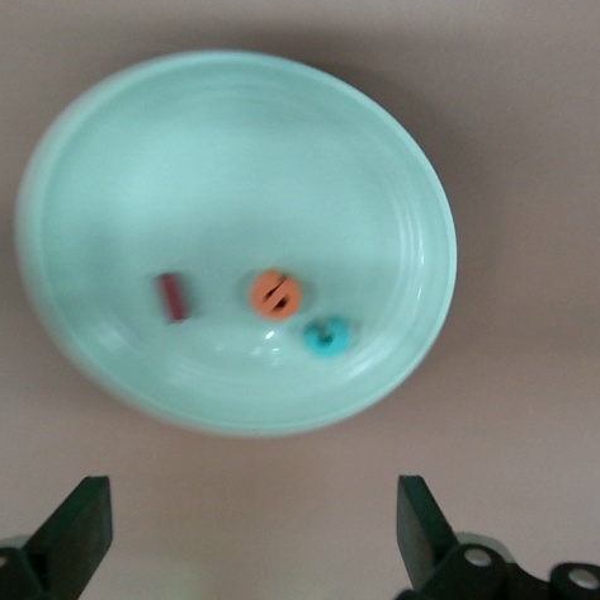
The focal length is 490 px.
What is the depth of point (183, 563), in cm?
39.5
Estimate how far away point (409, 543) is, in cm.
13.4
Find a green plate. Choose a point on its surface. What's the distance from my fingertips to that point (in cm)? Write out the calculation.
Where the fingertips would meet: at (256, 486), depth ≈ 16.4 cm
Green plate: at (213, 168), depth ≈ 21.8 cm
Forward = object depth − fingertip depth = 21.8 − 16.4 = 5.4 cm
Right of the fingertips ≈ -2.2 cm
Down from the fingertips ≈ -12.1 cm
Straight-line distance = √(forward² + right² + down²) = √(5.4² + (-2.2)² + (-12.1)²) = 13.4 cm
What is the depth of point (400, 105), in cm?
20.7
